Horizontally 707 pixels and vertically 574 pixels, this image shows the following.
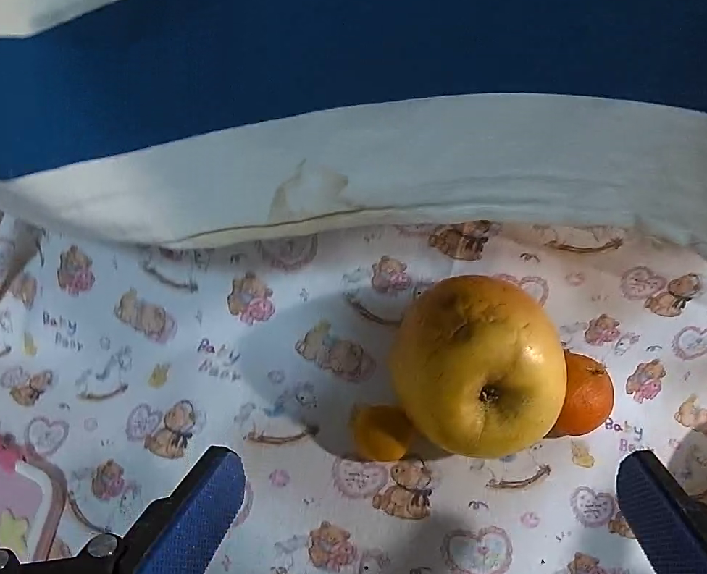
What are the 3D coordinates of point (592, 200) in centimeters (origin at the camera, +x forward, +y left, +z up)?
(12.7, -7.6, 2.9)

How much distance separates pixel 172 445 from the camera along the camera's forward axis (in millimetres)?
219

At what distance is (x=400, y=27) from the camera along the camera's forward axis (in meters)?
0.118

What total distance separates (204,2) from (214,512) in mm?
154

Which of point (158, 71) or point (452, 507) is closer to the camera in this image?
point (158, 71)

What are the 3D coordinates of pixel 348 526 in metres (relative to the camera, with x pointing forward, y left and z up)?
(0.193, 0.006, -0.115)

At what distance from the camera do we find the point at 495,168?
134 mm

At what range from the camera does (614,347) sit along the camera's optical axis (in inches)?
9.55

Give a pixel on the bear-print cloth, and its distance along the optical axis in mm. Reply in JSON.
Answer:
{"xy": [300, 564], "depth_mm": 177}

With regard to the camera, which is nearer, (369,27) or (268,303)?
(369,27)

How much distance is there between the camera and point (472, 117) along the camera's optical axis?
127 millimetres

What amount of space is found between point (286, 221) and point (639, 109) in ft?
0.402

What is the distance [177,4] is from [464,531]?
0.847 ft

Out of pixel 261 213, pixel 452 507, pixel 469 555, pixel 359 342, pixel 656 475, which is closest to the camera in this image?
pixel 656 475

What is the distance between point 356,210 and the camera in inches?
6.00

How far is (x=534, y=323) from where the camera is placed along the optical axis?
183 mm

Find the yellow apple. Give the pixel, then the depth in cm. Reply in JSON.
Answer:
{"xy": [479, 366], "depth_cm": 17.7}

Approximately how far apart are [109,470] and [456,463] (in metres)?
0.198

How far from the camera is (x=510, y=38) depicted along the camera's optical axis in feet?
0.363
